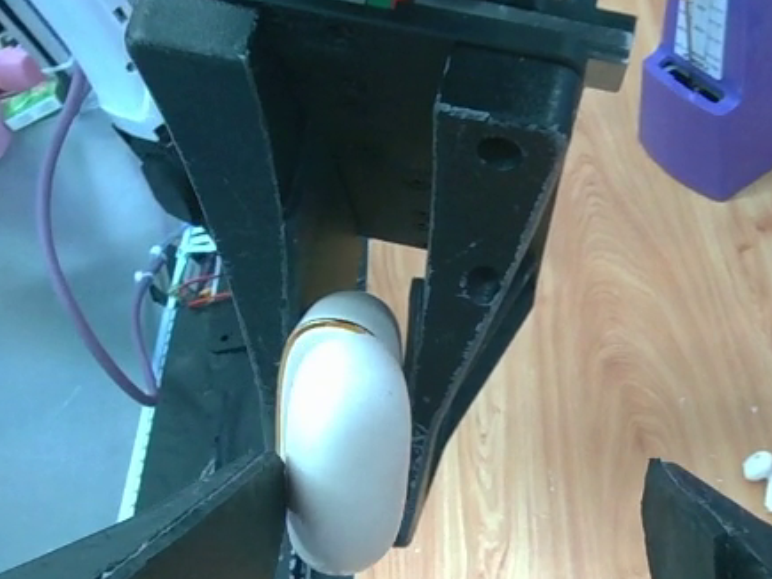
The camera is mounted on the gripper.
Q: how much left or right till im lined up with the white earbud at (758, 469)
Measure in centimetres. Format: JSON Count right as positive.
A: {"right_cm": 14.4}
Q: By how much should the gripper move forward to bring its tips level with the white earbud at (758, 469) (centimetres)? Format: JSON
A: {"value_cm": 13.8}
